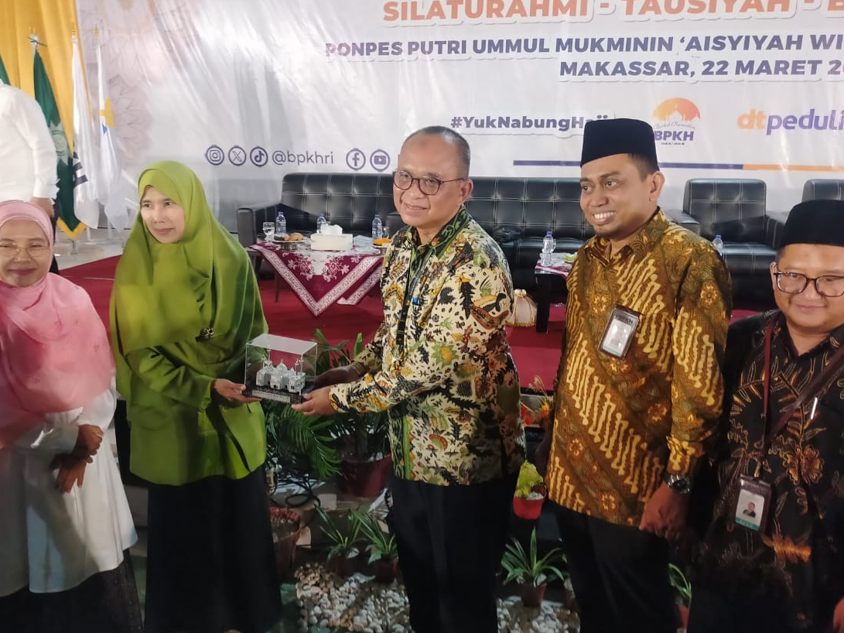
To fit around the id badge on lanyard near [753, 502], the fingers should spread 0.07 meters.
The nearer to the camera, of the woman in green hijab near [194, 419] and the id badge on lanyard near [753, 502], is the id badge on lanyard.
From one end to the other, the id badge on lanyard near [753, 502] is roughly 0.11 meters.
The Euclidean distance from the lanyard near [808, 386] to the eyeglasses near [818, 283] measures 0.21 meters.
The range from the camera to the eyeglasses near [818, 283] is 1.74 meters.
